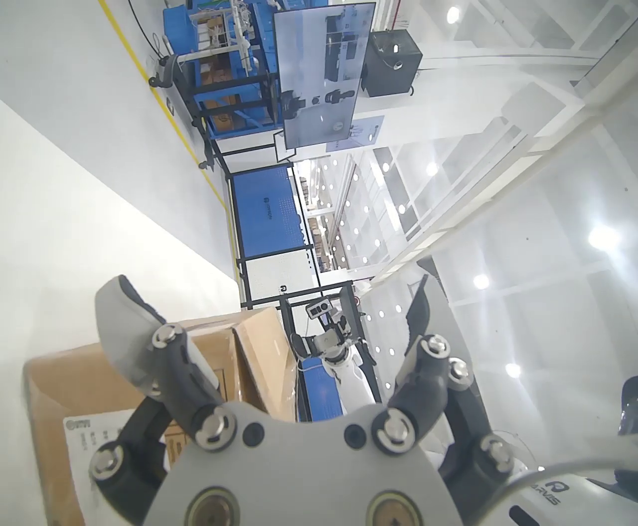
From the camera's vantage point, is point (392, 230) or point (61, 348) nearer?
point (61, 348)

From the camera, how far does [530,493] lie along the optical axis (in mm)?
343

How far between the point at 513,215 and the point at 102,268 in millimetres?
5381

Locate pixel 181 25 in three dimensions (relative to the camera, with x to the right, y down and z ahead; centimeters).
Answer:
(-116.9, -228.7, 206.9)

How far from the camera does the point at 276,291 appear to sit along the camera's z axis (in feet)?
10.687

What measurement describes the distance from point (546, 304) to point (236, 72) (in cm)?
534.8

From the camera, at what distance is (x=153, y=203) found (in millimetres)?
1506

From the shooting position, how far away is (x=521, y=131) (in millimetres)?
3638

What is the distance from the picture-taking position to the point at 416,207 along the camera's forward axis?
5008mm

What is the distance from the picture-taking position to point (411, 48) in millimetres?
2819

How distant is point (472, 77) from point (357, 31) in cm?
241.9

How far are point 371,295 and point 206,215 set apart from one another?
5086mm

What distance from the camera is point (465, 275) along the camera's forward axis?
451.5cm

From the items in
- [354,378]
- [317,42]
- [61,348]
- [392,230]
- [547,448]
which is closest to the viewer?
[61,348]

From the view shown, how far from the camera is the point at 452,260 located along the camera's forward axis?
475.0cm

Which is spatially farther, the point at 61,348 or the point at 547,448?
the point at 547,448

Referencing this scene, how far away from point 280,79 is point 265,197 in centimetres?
168.1

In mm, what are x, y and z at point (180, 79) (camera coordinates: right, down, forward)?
(-1093, -1647, 1992)

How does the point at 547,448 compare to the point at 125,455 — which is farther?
the point at 547,448

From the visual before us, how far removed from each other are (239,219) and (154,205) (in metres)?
2.043

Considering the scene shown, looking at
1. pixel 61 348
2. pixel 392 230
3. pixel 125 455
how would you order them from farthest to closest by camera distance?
pixel 392 230 > pixel 61 348 > pixel 125 455

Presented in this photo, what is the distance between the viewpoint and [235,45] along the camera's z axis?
2.221 metres

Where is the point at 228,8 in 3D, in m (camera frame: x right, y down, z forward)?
(-0.754, -2.540, 2.152)
